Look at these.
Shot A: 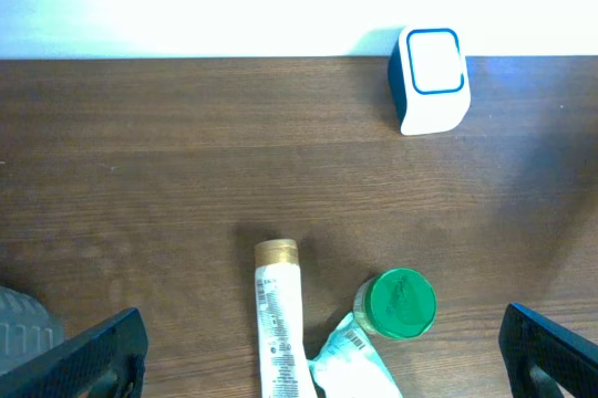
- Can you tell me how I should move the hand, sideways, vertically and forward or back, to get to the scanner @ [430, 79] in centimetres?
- Head 13 cm to the right, 1 cm up and 41 cm forward.
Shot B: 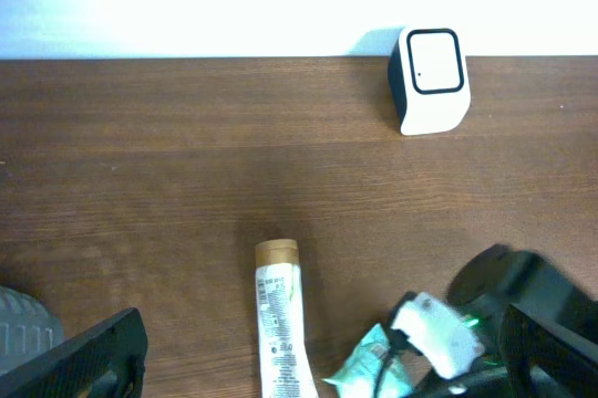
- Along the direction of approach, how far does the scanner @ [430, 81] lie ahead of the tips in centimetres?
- I'd say 41 cm.
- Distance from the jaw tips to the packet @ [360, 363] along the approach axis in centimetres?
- About 18 cm.
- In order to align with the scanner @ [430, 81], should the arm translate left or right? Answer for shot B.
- The scanner @ [430, 81]? right.
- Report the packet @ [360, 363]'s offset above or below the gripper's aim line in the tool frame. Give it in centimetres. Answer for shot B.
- Around 23 cm down, I think.
